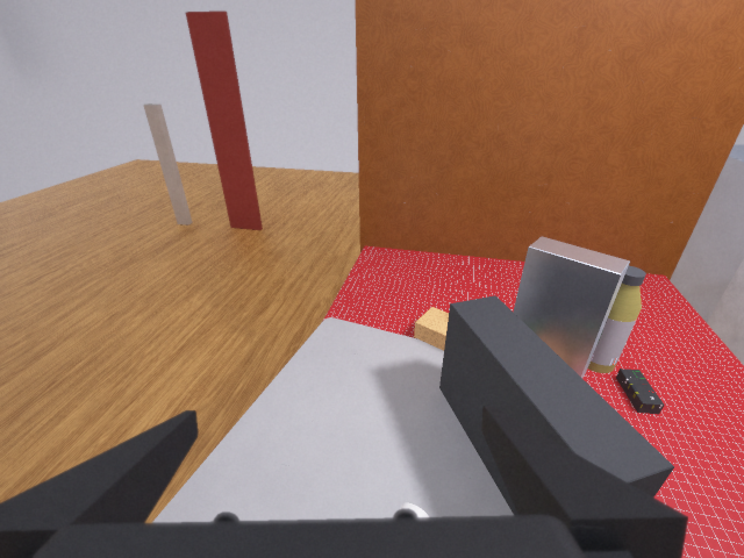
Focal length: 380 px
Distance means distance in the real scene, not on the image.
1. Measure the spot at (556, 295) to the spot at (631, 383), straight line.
0.160 metres
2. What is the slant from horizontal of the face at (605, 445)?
0 degrees
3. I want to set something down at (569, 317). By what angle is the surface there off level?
90 degrees
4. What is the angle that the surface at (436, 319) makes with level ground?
0 degrees
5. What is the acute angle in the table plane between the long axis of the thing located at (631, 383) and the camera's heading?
6 degrees
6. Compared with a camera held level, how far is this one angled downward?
31 degrees
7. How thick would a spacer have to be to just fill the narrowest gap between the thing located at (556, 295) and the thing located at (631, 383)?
0.040 metres
